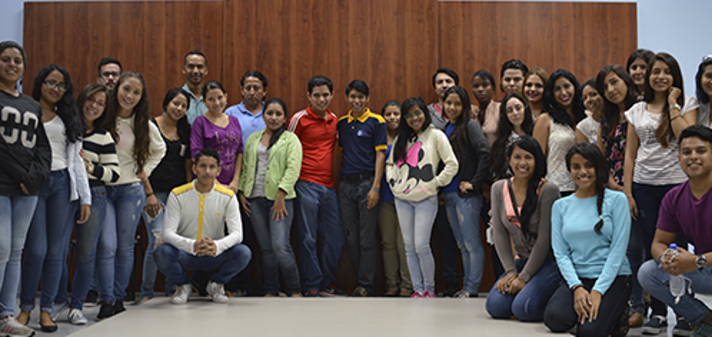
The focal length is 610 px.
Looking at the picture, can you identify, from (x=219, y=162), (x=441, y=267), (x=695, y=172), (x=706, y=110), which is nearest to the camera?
(x=695, y=172)

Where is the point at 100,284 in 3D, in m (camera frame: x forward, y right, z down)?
(3.44, -1.47, 0.67)

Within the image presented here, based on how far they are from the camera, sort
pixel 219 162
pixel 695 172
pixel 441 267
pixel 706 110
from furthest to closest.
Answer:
pixel 441 267 → pixel 219 162 → pixel 706 110 → pixel 695 172

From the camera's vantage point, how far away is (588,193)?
293 centimetres

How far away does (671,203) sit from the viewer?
2794 mm

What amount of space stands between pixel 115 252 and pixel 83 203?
0.45m

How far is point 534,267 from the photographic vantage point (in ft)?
10.3

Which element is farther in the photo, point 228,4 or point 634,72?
point 228,4

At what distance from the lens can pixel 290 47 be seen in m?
4.96

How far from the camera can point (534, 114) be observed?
429 cm

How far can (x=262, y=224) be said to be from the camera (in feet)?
14.4

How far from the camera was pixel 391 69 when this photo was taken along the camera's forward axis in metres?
4.97

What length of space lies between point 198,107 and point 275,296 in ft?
4.97

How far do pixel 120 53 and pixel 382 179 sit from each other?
2482mm

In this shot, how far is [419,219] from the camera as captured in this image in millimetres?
4244

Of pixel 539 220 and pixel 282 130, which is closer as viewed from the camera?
pixel 539 220

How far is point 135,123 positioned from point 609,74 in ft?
9.24

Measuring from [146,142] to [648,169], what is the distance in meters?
2.83

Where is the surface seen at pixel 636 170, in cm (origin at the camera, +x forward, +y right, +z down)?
(329, 150, 1)

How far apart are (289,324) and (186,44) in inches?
118

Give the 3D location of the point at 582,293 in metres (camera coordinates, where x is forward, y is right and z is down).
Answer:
(2.77, 1.02, 0.57)

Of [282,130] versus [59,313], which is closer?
[59,313]

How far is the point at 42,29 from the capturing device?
5.09m
